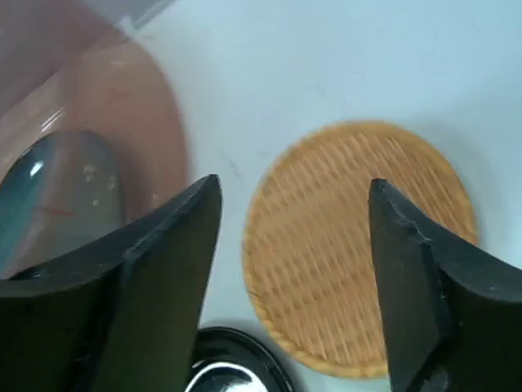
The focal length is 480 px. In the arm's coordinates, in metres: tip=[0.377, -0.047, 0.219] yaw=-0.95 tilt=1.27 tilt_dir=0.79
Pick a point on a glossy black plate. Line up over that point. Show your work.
Glossy black plate: at (239, 385)
Going straight down, the gripper lands at: (445, 252)
Gap right in the picture ≈ -0.151 m
Gap up in the picture ≈ -0.089 m
Picture right, in the arm's axes = (cos(yaw), sin(yaw)) = (cos(-0.95), sin(-0.95)) = (0.582, -0.813)
Picture up, in the arm's axes = (-sin(yaw), cos(yaw)) = (0.813, 0.582)
Move = gap right * picture right + gap up * picture up = -0.151 * (0.582, -0.813) + (-0.089) * (0.813, 0.582) = (-0.160, 0.071) m
Target = tip + move = (0.377, -0.047) + (-0.160, 0.071) = (0.217, 0.024) m
Distance to move = sqrt((-0.160)^2 + 0.071^2) = 0.175 m
Lined up before the move (within 0.02 m)? 0.175 >= 0.02, so no
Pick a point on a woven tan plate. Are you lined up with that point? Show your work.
Woven tan plate: at (307, 245)
Going straight down, the gripper lands at: (445, 252)
Gap right in the picture ≈ -0.097 m
Gap up in the picture ≈ 0.008 m
Picture right, in the arm's axes = (cos(yaw), sin(yaw)) = (cos(-0.95), sin(-0.95)) = (0.582, -0.813)
Picture up, in the arm's axes = (-sin(yaw), cos(yaw)) = (0.813, 0.582)
Move = gap right * picture right + gap up * picture up = -0.097 * (0.582, -0.813) + 0.008 * (0.813, 0.582) = (-0.050, 0.084) m
Target = tip + move = (0.377, -0.047) + (-0.050, 0.084) = (0.327, 0.037) m
Distance to move = sqrt((-0.050)^2 + 0.084^2) = 0.098 m
Lined up (within 0.02 m)? 0.098 >= 0.02, so no
